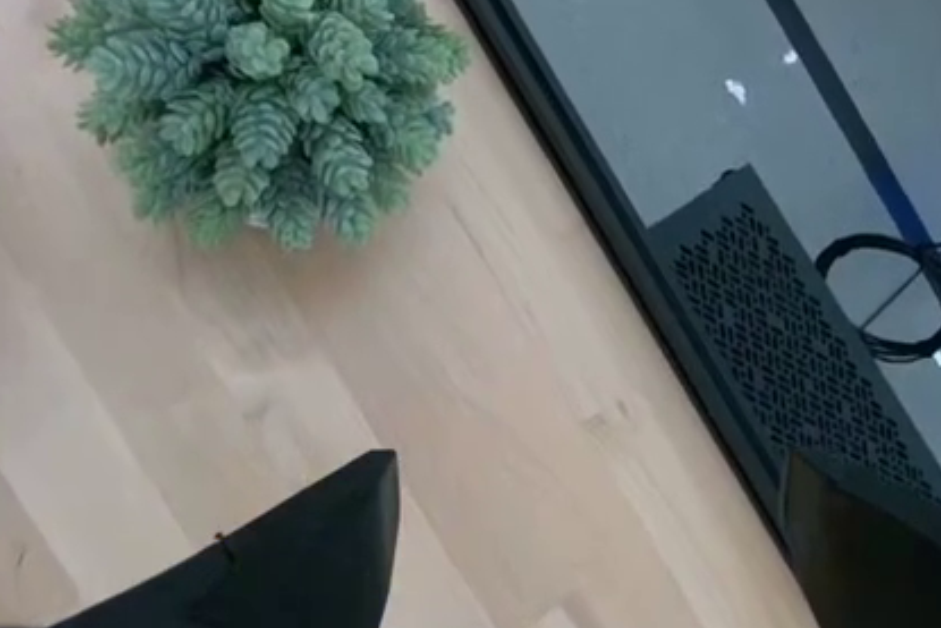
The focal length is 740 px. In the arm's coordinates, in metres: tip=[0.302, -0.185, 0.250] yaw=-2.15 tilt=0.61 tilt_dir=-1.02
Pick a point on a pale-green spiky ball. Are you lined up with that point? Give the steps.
Pale-green spiky ball: pixel (270, 57)
Where the gripper would land, going straight down: (384, 487)
Gap right in the picture ≈ -0.057 m
Gap up in the picture ≈ 0.135 m
Picture right, in the arm's axes = (cos(yaw), sin(yaw)) = (cos(-2.15), sin(-2.15)) = (-0.547, -0.837)
Picture up, in the arm's axes = (-sin(yaw), cos(yaw)) = (0.837, -0.547)
Move = gap right × picture right + gap up × picture up = -0.057 × (-0.547, -0.837) + 0.135 × (0.837, -0.547) = (0.144, -0.026) m
New position = tip + move = (0.302, -0.185) + (0.144, -0.026) = (0.446, -0.211) m
Length of the move = √(0.144² + (-0.026)²) = 0.146 m
Lined up (within 0.02 m)? 0.146 ≥ 0.02, so no
